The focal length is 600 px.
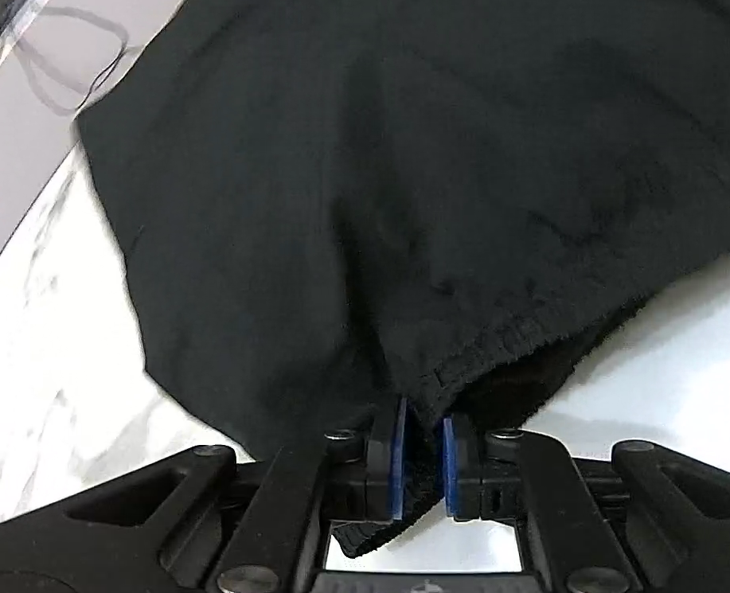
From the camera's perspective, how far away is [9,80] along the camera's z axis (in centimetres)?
114.4

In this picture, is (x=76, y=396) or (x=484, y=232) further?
(x=76, y=396)

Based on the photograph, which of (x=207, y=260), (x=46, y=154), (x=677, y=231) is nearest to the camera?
(x=677, y=231)

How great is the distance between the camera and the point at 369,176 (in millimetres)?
170

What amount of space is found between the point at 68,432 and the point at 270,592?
0.248 m

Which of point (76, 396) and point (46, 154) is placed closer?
point (76, 396)

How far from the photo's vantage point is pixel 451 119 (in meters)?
0.163

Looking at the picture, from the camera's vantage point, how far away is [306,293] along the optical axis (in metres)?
0.166

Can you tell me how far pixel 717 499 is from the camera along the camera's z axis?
0.071m

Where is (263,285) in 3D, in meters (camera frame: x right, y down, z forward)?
(-0.030, -0.003, 0.174)

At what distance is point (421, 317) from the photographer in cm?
15.9

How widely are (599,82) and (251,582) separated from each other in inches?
5.76

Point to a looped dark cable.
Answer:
(77,65)

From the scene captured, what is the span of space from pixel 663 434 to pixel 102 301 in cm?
25.5

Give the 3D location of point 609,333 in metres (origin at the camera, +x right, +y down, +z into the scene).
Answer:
(0.060, 0.009, 0.139)

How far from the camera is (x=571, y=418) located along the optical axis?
140mm

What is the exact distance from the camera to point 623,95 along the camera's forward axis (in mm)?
144

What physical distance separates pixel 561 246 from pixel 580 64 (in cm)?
5.2
